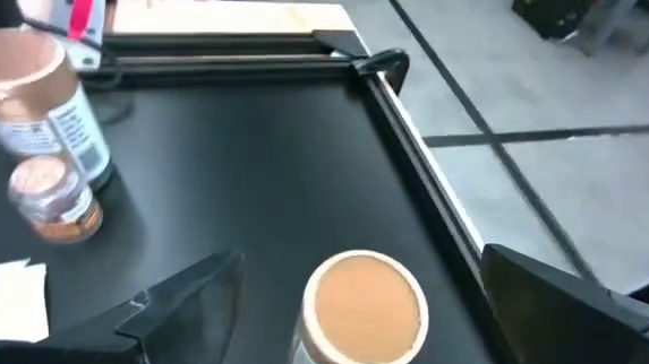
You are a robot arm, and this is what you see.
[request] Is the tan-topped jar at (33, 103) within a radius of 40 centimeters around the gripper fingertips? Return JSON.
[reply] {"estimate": true}
